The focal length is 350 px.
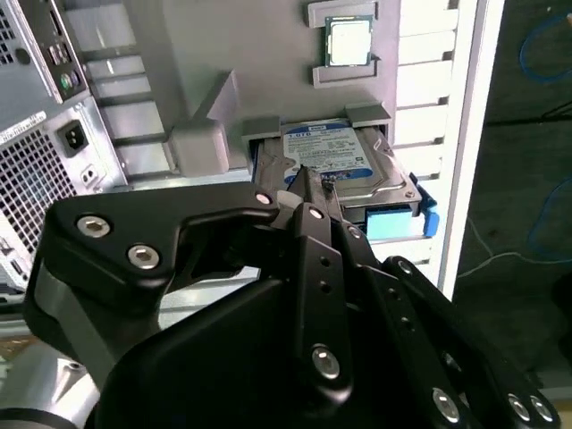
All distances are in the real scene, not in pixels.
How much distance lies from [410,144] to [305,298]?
0.312 metres

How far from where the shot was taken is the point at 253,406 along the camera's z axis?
59 millimetres

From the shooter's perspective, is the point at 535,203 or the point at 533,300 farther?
the point at 533,300

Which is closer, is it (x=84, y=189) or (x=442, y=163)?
(x=84, y=189)

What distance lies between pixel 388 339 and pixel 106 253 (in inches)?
2.44

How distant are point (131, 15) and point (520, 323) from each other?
6.828 feet

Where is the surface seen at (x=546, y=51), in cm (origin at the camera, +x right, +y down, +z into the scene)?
(79.7, -49.0, 106.5)

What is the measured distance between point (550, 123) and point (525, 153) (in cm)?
11.7

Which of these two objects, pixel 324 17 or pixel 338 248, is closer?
pixel 338 248

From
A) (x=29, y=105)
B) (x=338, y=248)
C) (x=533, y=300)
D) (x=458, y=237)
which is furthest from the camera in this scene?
(x=533, y=300)

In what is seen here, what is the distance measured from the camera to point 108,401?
0.052 meters

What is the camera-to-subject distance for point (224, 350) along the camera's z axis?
0.066 meters

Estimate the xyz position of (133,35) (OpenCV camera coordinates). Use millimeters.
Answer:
(-127, -148, 293)

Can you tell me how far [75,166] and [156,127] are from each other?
0.080 meters

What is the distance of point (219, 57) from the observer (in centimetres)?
29.8

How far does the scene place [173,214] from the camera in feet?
0.287

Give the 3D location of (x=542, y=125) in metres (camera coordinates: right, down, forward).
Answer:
(0.876, -0.295, 1.187)

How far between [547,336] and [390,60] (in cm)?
211.1

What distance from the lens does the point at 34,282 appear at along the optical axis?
3.08 inches

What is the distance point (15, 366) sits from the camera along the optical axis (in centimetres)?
47.1

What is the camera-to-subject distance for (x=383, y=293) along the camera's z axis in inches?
3.59

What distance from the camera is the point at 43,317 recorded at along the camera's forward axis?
3.12 inches

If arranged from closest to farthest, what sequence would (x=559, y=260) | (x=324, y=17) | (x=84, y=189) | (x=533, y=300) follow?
(x=324, y=17), (x=84, y=189), (x=559, y=260), (x=533, y=300)
